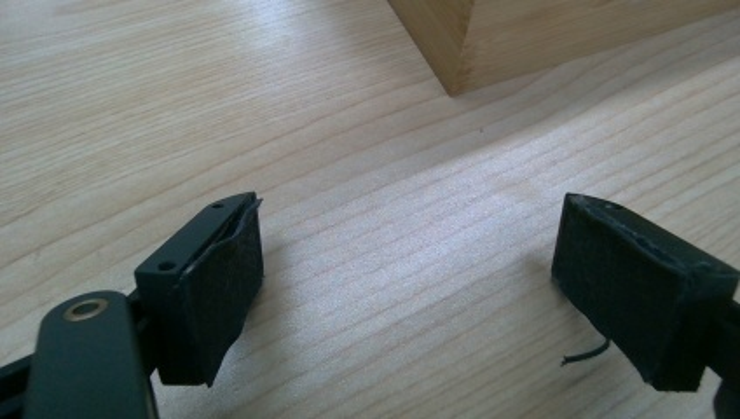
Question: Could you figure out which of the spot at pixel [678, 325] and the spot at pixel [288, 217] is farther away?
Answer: the spot at pixel [288, 217]

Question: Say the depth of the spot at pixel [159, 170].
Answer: 12.1 centimetres

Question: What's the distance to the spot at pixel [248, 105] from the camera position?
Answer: 13.2 centimetres

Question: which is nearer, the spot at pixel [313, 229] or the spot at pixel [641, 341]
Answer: the spot at pixel [641, 341]

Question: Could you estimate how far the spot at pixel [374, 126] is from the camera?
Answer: 12.7 centimetres

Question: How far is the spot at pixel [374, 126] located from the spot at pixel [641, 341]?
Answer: 9.2 centimetres

